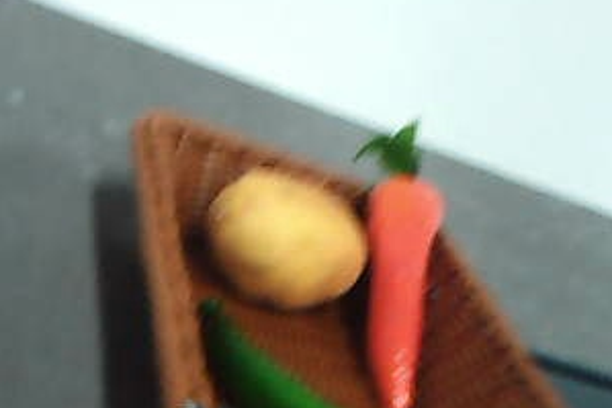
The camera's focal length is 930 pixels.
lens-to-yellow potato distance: 0.43 meters
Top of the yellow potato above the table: 0.07 meters
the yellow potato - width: 0.08 meters
